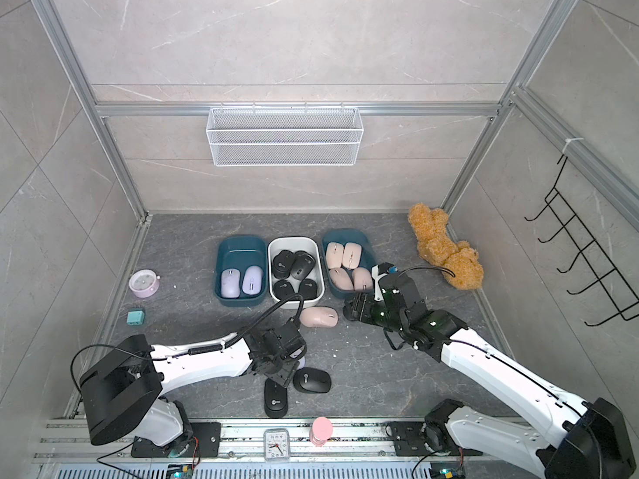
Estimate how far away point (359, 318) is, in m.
0.71
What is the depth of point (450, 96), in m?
0.93
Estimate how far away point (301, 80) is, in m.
0.88
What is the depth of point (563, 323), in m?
0.77
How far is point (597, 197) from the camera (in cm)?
68.9
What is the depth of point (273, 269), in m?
1.01
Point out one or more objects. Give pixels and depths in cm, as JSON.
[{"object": "pink mouse", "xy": [338, 276], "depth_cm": 100.4}, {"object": "pink cylinder cup", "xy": [321, 429], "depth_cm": 68.9}, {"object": "white square desk clock", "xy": [277, 442], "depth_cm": 73.3}, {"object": "purple round alarm clock", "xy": [144, 283], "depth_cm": 100.4}, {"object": "white wire mesh basket", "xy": [239, 140], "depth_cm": 90.2}, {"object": "brown teddy bear", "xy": [461, 264], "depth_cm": 96.4}]
